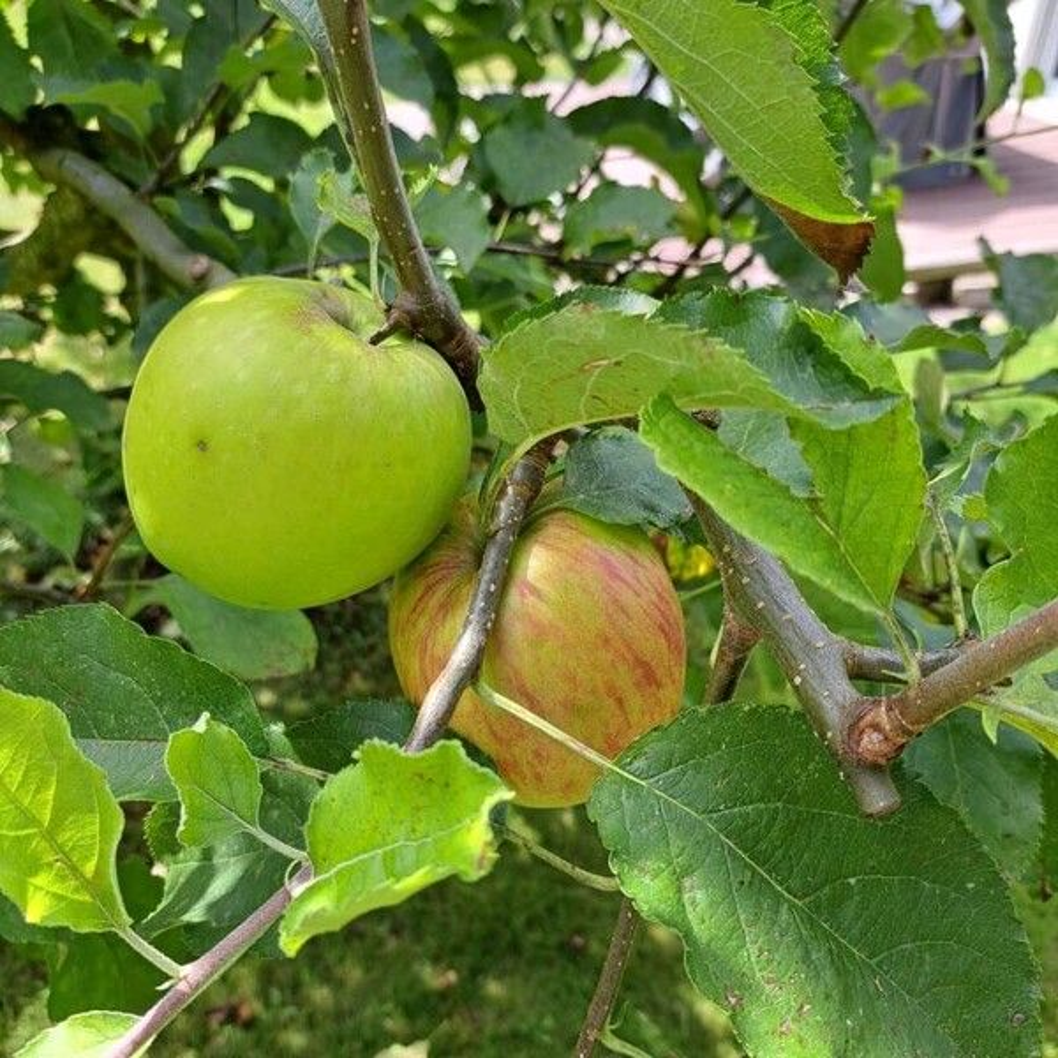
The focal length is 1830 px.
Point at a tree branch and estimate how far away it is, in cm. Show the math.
Position in the image: (797, 651)
Endpoints: (692, 492), (893, 810)
Apparent span = sqrt((893 - 692)^2 + (810 - 492)^2) = 376 px
Real span: about 8.2 cm
Depth = focal length * real span / apparent span = 1830 * 8.2 / 376 = 39.9 cm
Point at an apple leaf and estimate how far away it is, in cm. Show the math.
Position in the image: (640, 369)
Endpoints: (482, 369), (891, 397)
Apparent span = sqrt((891 - 482)^2 + (397 - 369)^2) = 410 px
Real span: about 8.1 cm
Depth = focal length * real span / apparent span = 1830 * 8.1 / 410 = 36.2 cm
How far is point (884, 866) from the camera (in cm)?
39.1
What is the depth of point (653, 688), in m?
0.49
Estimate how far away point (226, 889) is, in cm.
41.5
